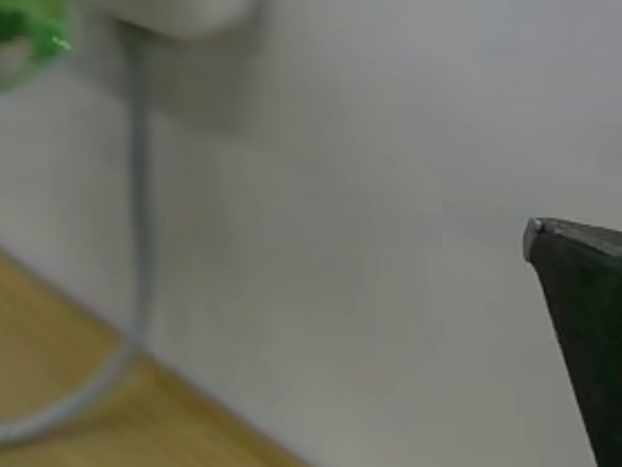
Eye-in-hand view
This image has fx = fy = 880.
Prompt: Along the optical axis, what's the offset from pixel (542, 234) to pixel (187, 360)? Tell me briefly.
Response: 28.9 cm behind.

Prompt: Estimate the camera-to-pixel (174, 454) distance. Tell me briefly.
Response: 36.5 cm, roughly.

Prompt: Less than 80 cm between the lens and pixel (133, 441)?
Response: yes

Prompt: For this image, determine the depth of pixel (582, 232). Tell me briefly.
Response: Roughly 10.3 cm.

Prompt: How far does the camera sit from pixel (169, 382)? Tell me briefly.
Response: It's about 38.8 cm away.

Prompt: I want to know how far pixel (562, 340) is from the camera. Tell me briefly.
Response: Somewhere near 10.5 cm.

